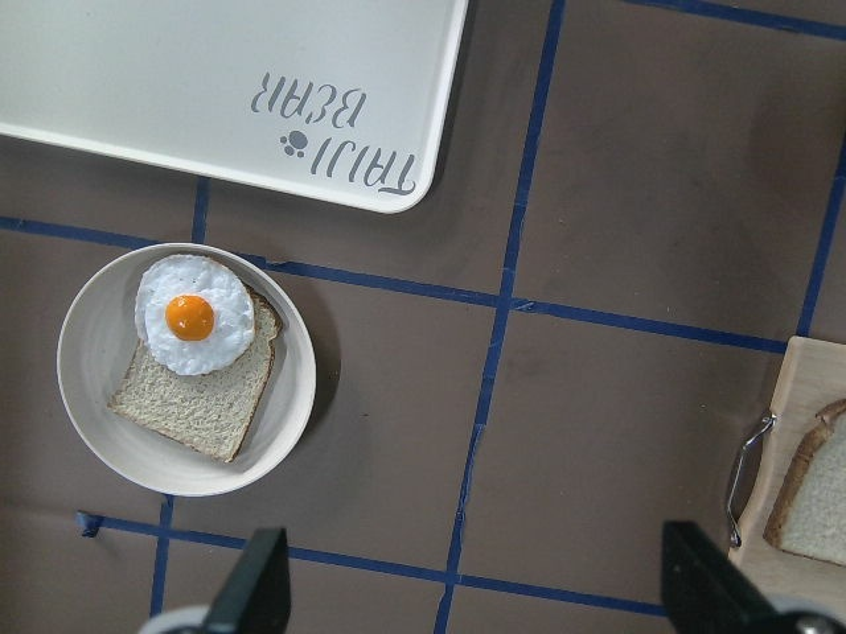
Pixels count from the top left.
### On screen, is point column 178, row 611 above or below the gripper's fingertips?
below

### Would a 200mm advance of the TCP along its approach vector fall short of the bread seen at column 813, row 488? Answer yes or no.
yes

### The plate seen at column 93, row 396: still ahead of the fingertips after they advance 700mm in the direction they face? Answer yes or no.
no

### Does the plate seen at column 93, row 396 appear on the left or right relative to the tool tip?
left

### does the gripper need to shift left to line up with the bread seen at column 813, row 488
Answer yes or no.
no

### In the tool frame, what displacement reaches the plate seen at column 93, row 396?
274mm to the left, 41mm down, 319mm forward

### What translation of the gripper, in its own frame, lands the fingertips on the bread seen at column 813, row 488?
287mm to the right, 109mm down, 305mm forward

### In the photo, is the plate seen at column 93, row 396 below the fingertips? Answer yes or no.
no

